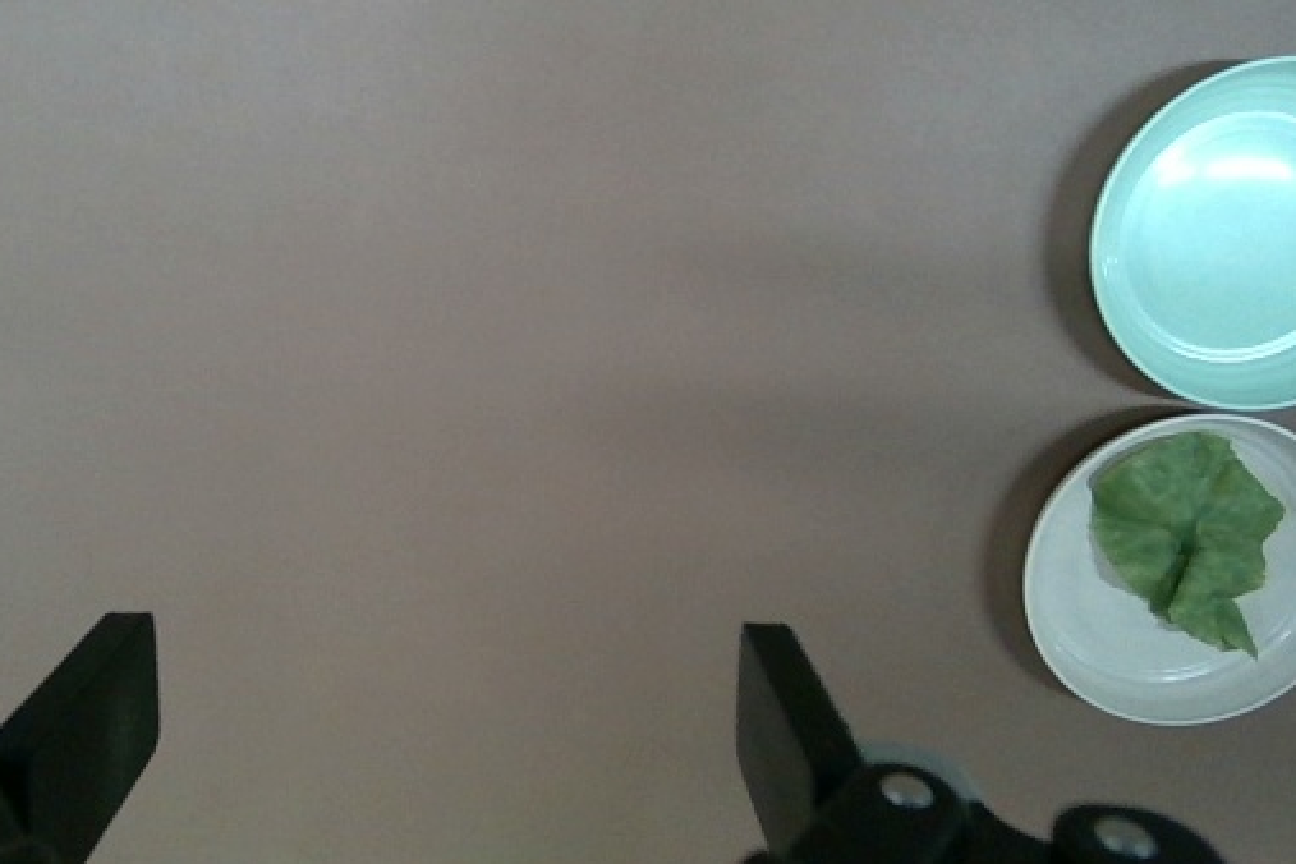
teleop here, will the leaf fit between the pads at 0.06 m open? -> No.
